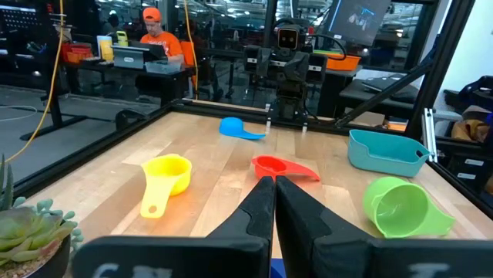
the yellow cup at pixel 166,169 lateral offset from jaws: 14.9 cm left
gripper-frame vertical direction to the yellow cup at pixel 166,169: down
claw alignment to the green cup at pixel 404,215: 21.5 cm right, then 16.7 cm down
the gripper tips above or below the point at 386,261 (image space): above
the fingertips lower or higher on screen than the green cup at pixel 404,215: higher
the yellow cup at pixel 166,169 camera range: 41.9 cm
